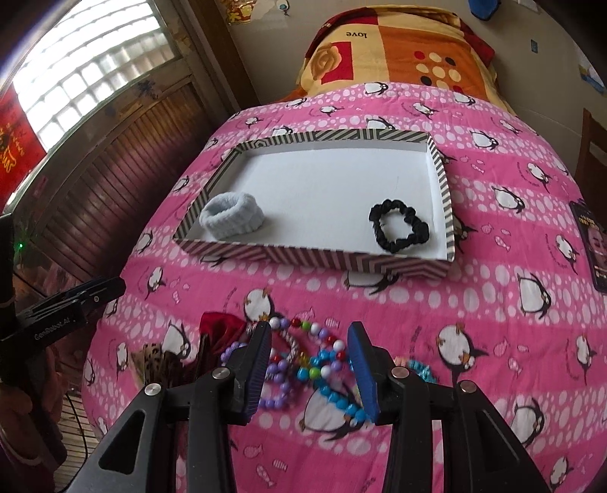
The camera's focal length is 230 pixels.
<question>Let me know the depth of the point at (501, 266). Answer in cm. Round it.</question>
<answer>19</answer>
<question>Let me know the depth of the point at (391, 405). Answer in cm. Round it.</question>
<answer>6</answer>
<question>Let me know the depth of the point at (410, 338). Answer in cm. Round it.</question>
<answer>18</answer>
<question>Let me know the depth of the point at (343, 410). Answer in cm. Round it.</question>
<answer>17</answer>
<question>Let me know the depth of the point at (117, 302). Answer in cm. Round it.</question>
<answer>30</answer>
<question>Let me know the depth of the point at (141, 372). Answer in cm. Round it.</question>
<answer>20</answer>
